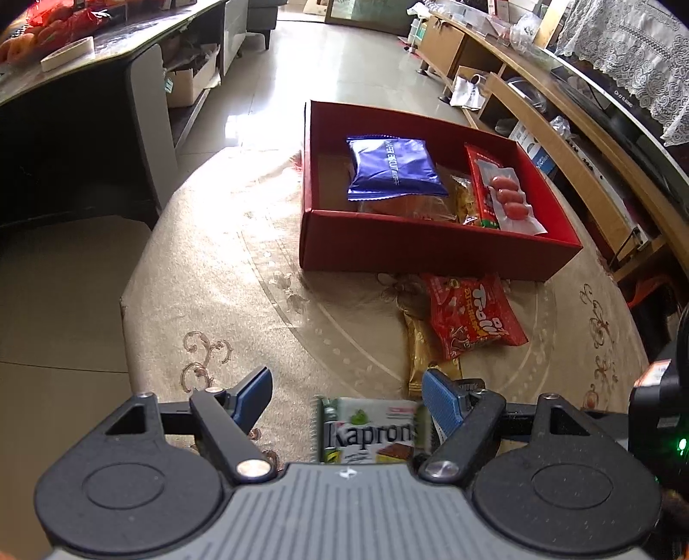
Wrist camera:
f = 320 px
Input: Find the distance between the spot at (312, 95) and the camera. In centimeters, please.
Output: around 97.6 cm
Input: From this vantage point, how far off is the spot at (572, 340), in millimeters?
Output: around 288 mm
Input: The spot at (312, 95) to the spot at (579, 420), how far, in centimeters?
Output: around 120.1 cm
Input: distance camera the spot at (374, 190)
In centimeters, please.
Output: around 23.2 cm
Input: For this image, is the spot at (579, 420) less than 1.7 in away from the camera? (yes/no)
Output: no
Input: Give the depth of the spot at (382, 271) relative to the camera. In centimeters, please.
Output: around 27.5 cm
